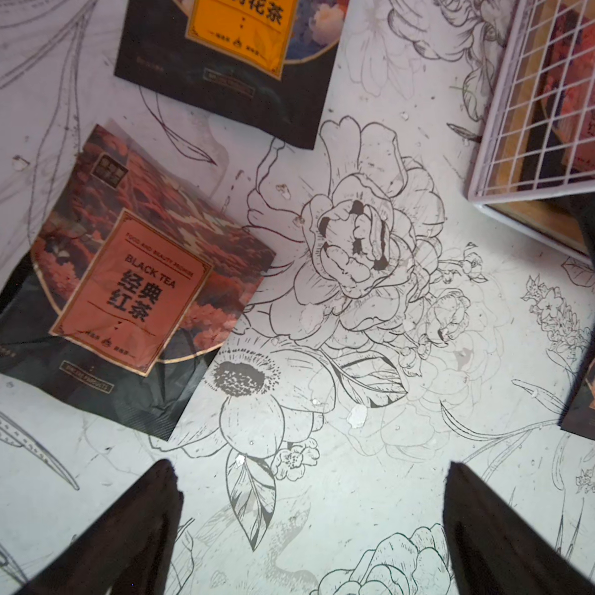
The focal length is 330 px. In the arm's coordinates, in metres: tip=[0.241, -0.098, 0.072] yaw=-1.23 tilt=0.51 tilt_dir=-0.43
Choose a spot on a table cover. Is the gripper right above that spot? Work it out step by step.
Table cover: at (368, 453)
Spot straight below the gripper: (263, 391)
Offset right in the image ≈ 0.056 m
Offset up in the image ≈ -0.041 m
Image right, in the arm's axes = (cos(yaw), sin(yaw)) = (cos(-1.23), sin(-1.23)) = (0.334, -0.942)
Image up, in the arm's axes = (-sin(yaw), cos(yaw)) = (0.942, 0.334)
Move = offset right · image right + offset up · image up = 0.056 · (0.334, -0.942) + (-0.041) · (0.942, 0.334) = (-0.020, -0.066) m
Goal = tip + move = (0.241, -0.098) + (-0.020, -0.066) = (0.221, -0.164) m
Distance to move = √((-0.020)² + (-0.066)²) = 0.069 m
Lined up (within 0.02 m)? 0.069 ≥ 0.02, so no
